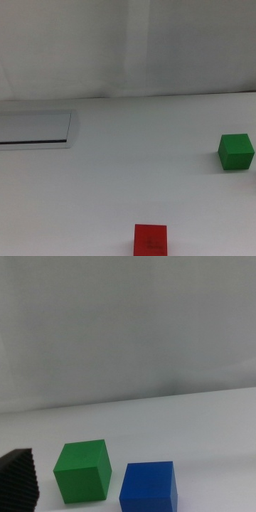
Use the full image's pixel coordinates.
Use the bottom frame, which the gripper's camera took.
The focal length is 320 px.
Q1. Tell me which way, left or right, the TCP should go for the green cube at pixel x=81, y=470.
A1. left

Q2. What up/down adjustment of the end effector, in its own frame, centers it on the green cube at pixel x=81, y=470? I need it in centimeters.
A2. down 14.3

Q3. distance from camera to the green cube at pixel x=81, y=470? I need it in centimeters. Just the number.
A3. 35.7

